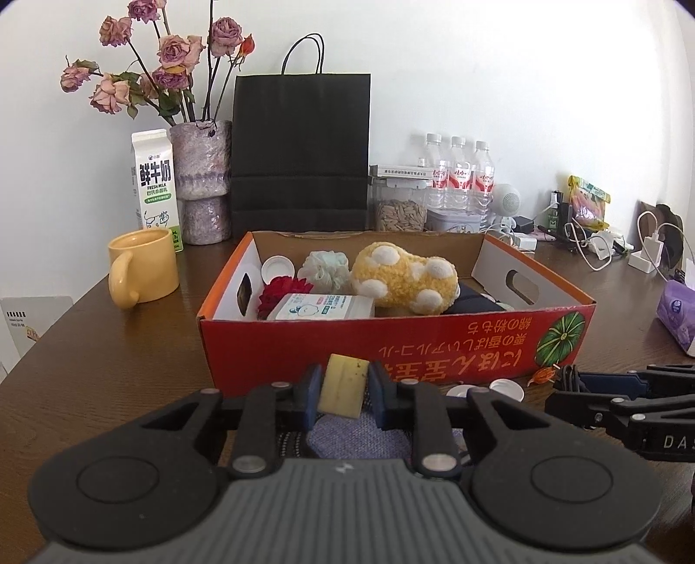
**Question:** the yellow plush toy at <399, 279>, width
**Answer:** 2.0 inches

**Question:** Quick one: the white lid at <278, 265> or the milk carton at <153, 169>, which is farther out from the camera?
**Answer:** the milk carton

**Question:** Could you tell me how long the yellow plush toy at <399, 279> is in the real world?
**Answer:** 4.0 inches

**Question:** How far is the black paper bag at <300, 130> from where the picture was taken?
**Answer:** 20.9 inches

